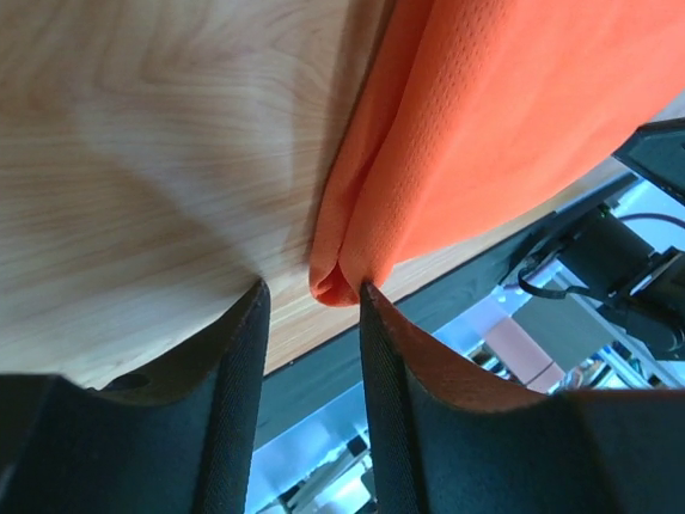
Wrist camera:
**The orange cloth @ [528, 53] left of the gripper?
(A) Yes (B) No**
B

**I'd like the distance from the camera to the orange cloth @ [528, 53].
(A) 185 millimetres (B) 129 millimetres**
B

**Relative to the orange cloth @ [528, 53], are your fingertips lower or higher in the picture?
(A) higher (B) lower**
B

